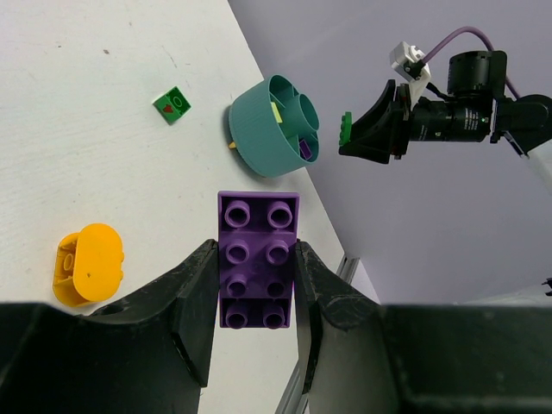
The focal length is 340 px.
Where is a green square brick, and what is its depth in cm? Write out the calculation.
Position in the image: (171, 105)
Opposite edges: (164, 95), (180, 116)
Apparent span = sqrt((180 - 164)^2 + (116 - 95)^2) = 26 px
Physical span: about 3.1 cm
Distance from the camera = focal length * physical span / apparent span = 340 * 3.1 / 26 = 40.5 cm
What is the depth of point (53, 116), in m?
0.304
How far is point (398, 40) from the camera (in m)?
0.653
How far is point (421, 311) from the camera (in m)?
0.033
